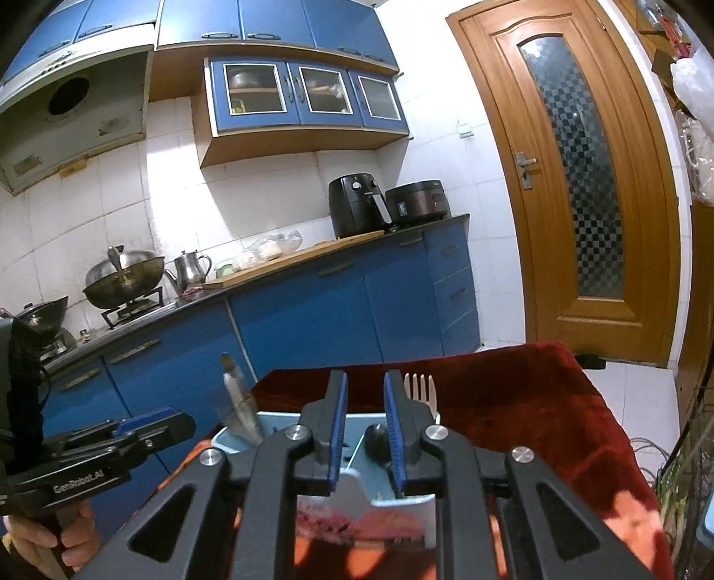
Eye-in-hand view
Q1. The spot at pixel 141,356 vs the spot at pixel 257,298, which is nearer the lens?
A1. the spot at pixel 141,356

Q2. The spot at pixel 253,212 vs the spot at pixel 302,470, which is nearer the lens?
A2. the spot at pixel 302,470

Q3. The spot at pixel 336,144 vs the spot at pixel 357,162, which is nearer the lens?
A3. the spot at pixel 336,144

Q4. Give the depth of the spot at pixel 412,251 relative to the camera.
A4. approx. 1157 mm

